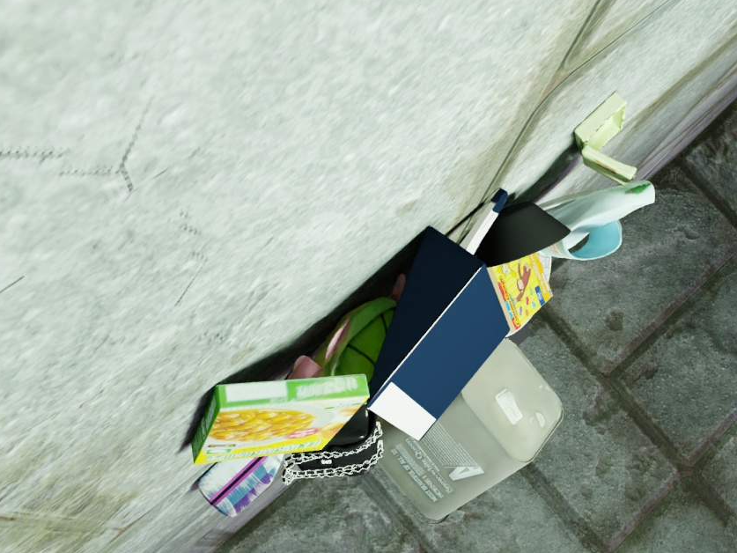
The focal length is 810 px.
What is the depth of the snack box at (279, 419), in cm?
75.6
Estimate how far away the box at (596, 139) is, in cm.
99.9
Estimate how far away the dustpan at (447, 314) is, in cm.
86.3
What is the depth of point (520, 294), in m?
1.03
